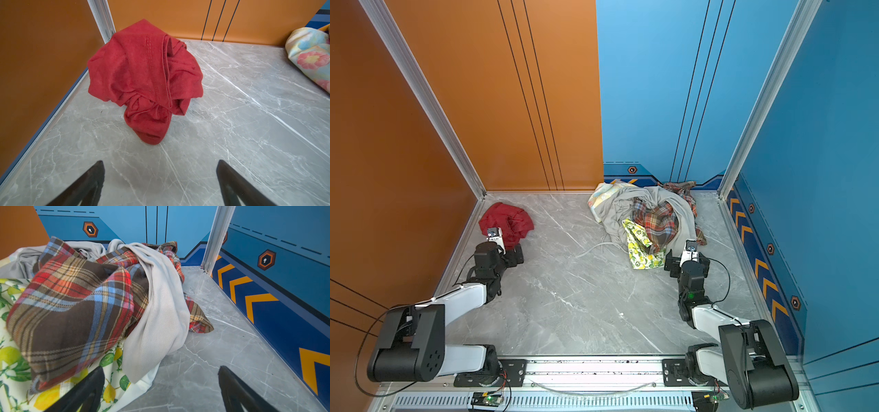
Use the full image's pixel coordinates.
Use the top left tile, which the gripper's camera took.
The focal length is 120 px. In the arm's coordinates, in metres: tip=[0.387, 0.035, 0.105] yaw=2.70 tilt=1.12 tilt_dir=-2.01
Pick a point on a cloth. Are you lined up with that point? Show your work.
Cloth: pixel (143, 80)
Where the gripper would land if it went straight down: (161, 180)
Gap right in the image ≈ -0.022 m
Gap up in the image ≈ 0.095 m
Image right, in the arm's axes = (cos(yaw), sin(yaw)) = (cos(2.70), sin(2.70)) = (-0.904, 0.427)
Image up, in the arm's axes = (-sin(yaw), cos(yaw)) = (-0.427, -0.904)
Move = gap right × image right + gap up × image up = -0.022 × (-0.904, 0.427) + 0.095 × (-0.427, -0.904) = (-0.021, -0.095) m
Target = tip + move = (0.387, 0.035) + (-0.021, -0.095) = (0.366, -0.060) m
Length of the move = √((-0.021)² + (-0.095)²) = 0.097 m
Lined up (within 0.02 m)? 0.097 ≥ 0.02, so no
